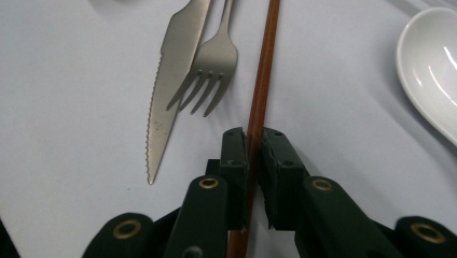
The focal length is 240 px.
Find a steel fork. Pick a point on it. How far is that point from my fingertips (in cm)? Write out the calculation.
Where the fingertips would meet: pixel (246, 142), depth ≈ 11.2 cm
Steel fork: pixel (211, 71), depth ≈ 12.4 cm
Ahead = object depth - fingertip depth = 12.4 - 11.2 = 1.2 cm
Right of the fingertips ≈ -1.8 cm
Down from the fingertips ≈ -3.7 cm
Straight-line distance = sqrt(ahead^2 + right^2 + down^2) = sqrt(1.2^2 + (-1.8)^2 + (-3.7)^2) = 4.3 cm
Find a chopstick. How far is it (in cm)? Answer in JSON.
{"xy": [238, 238], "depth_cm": 9.4}
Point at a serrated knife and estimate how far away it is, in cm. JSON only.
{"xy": [185, 24], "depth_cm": 13.5}
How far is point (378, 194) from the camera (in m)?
0.10
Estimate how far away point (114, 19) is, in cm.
14.1
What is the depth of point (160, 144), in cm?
11.4
